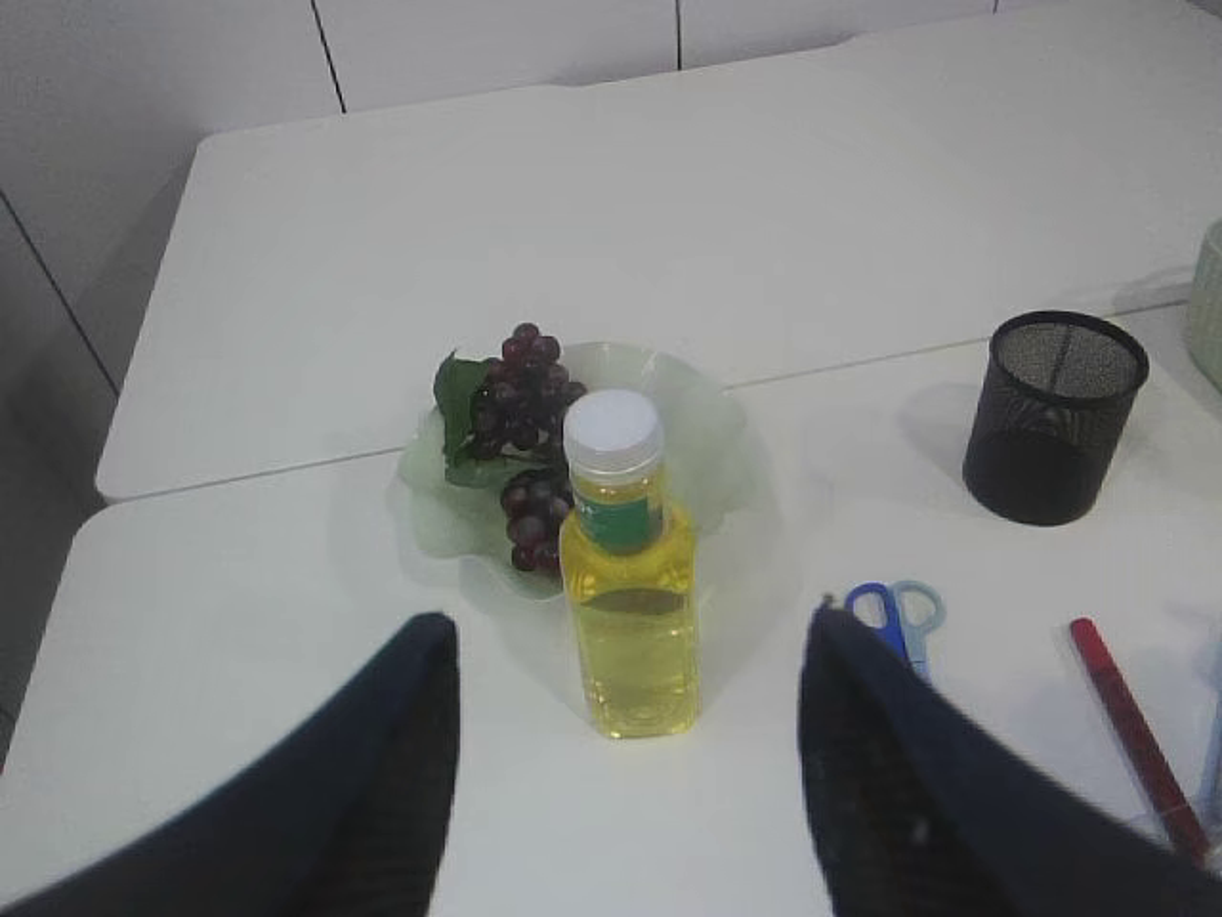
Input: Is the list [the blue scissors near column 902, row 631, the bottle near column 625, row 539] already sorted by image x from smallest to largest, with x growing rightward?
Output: no
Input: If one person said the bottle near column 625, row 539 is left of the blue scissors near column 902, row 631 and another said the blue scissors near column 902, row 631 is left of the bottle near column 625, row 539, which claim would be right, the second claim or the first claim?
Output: the first claim
